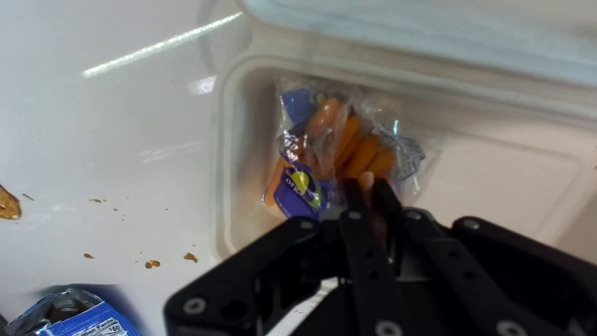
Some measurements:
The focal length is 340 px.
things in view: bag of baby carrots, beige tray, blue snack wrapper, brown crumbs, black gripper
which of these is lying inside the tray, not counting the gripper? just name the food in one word carrots
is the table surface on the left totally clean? no, there are crumbs on it
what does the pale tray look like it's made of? it looks like it's made of plastic.
Could you tell me how far apart the spot at pixel (x=113, y=234) and the carrot seen at (x=366, y=177) really are? The 3D distance between the spot at pixel (x=113, y=234) and the carrot seen at (x=366, y=177) comes to 10.0 in.
